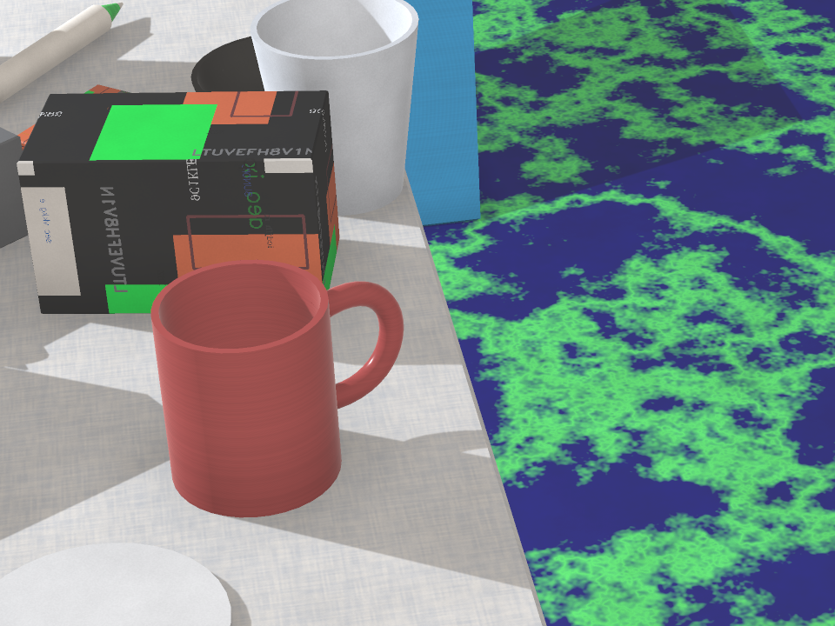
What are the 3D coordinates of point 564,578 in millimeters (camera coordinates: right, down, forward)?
(130, 234, 1953)

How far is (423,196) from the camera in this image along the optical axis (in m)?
2.476

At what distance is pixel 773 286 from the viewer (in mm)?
2354

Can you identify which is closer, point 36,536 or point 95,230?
point 36,536

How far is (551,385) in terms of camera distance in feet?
7.263

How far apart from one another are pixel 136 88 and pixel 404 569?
17.41 inches

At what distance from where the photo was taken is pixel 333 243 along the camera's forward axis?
100.7 centimetres

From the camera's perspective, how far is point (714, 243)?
2438 mm

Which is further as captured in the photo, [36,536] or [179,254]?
[179,254]

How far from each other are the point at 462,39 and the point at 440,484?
1.563 metres

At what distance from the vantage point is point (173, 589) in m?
0.809

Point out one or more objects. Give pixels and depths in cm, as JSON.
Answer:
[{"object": "cup", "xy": [349, 83], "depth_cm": 100.2}, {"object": "box", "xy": [174, 191], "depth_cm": 94.7}]

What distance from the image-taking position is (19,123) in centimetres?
114.9

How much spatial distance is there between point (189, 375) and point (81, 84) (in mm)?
402

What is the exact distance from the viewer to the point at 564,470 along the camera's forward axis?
2090 millimetres

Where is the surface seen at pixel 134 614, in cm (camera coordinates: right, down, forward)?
(-10.2, 10.9, 79.8)

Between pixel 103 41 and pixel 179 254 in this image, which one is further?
pixel 103 41
